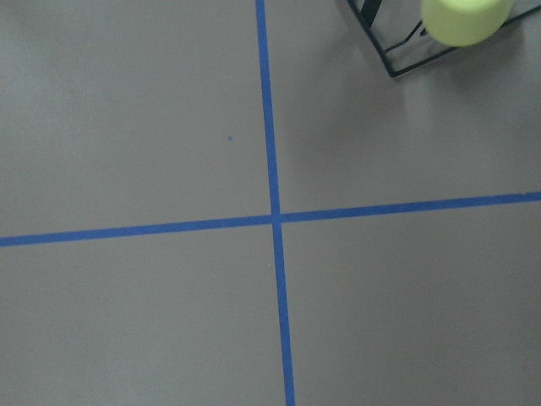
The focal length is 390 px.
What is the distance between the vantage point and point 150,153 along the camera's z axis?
43.3 centimetres

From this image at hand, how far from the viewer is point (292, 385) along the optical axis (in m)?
0.42

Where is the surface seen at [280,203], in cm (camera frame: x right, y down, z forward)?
(1.1, -0.1, 42.9)

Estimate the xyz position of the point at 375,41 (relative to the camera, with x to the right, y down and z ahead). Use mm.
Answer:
(115, -178, 428)

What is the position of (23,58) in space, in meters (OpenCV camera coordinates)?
(-0.278, -0.164, 0.439)

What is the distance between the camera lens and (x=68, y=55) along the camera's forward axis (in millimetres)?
438

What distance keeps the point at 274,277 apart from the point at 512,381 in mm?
278

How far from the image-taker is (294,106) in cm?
43.1

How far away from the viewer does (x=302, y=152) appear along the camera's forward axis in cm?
43.0

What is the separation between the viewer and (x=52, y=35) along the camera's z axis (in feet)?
1.44

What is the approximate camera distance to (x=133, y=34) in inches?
17.20

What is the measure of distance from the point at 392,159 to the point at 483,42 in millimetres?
163

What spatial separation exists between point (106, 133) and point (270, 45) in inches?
8.07

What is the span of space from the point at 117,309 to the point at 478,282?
0.39m

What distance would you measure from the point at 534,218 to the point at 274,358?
31.9 cm

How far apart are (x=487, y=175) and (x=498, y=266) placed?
3.87 inches

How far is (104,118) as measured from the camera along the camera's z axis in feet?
1.43

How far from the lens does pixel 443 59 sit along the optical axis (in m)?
0.43
